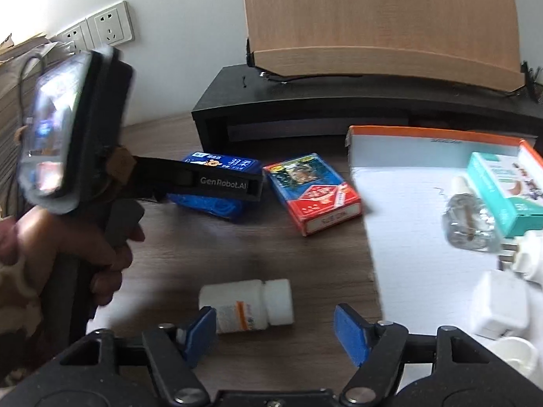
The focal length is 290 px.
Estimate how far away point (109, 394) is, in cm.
5.1
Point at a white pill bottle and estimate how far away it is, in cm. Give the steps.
Position in the image: (252, 304)
Edge pixels: (243, 281), (248, 330)
Size in pixels = √((248 - 243)² + (330 - 281)²) = 49 px
Real size ≈ 3.1 cm
Depth = focal length × real size / size in pixels = 290 × 3.1 / 49 = 18.3 cm
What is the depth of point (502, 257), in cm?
18.4
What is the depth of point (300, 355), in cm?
17.5
